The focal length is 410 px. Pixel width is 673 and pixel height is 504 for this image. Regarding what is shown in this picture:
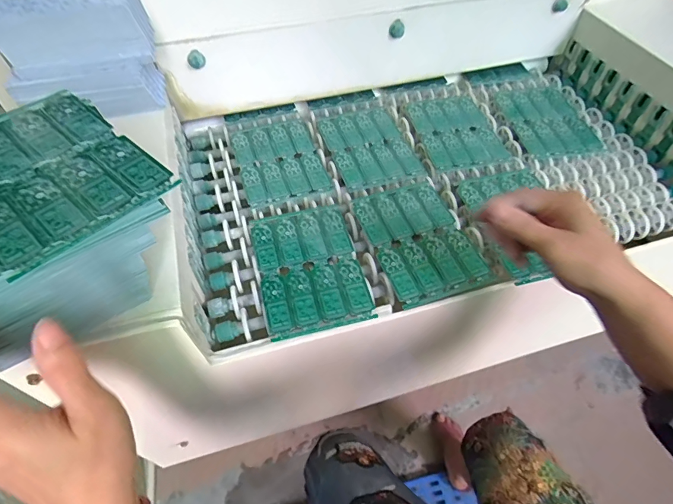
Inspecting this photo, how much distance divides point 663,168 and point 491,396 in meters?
0.950

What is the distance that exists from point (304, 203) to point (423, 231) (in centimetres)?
16.8

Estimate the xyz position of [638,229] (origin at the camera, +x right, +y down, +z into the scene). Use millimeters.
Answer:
(411, -30, 565)

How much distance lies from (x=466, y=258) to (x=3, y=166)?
45.7 centimetres

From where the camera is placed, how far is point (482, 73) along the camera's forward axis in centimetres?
77.2

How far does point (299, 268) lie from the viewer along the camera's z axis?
497 millimetres

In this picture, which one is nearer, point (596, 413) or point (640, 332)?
point (640, 332)

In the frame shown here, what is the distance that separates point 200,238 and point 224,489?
0.985 meters

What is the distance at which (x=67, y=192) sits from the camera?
285mm

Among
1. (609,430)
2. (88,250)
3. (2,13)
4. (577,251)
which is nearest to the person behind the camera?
(88,250)

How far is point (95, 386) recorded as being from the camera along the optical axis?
236 mm

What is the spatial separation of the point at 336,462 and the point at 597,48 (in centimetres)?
85.8

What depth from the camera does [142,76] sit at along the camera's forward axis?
1.654 feet

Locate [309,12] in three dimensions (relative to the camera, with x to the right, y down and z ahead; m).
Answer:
(-0.080, -0.708, 1.222)

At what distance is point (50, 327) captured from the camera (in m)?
0.229

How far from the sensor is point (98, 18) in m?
0.448

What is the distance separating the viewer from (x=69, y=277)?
28.8cm

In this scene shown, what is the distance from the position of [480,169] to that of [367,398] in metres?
0.423

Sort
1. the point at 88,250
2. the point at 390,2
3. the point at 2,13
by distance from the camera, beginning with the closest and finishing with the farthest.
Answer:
1. the point at 88,250
2. the point at 2,13
3. the point at 390,2

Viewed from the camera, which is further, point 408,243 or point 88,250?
point 408,243

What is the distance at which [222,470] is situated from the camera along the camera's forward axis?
48.34 inches

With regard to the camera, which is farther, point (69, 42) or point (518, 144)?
point (518, 144)

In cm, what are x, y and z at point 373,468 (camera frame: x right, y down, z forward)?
(5.9, 34.3, 65.5)
